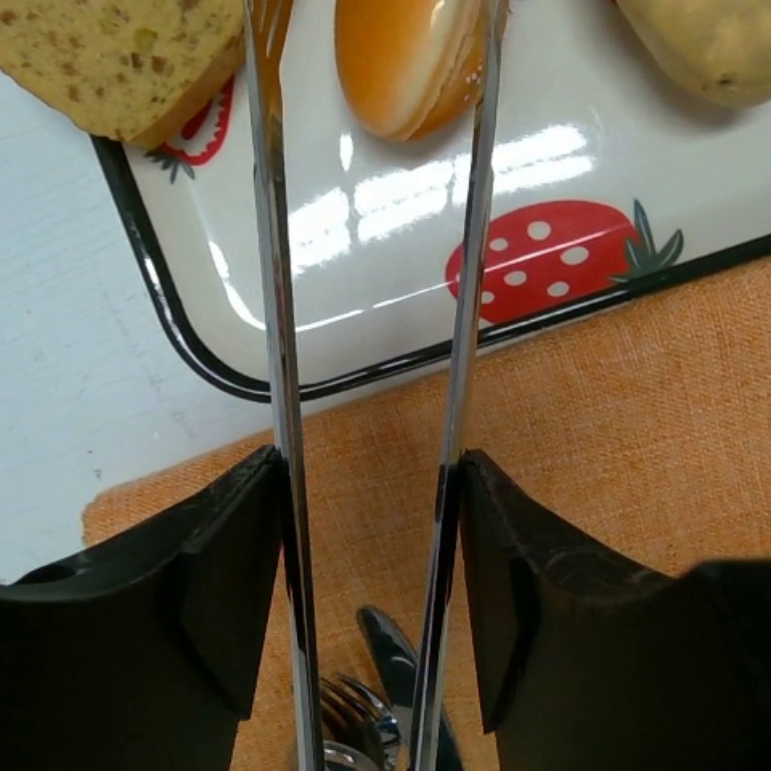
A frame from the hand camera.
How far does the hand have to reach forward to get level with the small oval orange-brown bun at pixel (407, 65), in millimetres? 101 millimetres from the fingertips.
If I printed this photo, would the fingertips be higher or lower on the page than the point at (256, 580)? The fingertips are higher in the photo.
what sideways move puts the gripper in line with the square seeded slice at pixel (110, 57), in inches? Close to 3.2 inches to the left.
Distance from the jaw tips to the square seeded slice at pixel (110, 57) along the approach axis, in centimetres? The square seeded slice at pixel (110, 57) is 11.4 centimetres ahead.
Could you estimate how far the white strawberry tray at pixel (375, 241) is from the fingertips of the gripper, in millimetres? Roughly 103 millimetres.
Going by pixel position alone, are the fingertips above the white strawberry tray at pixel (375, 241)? No.
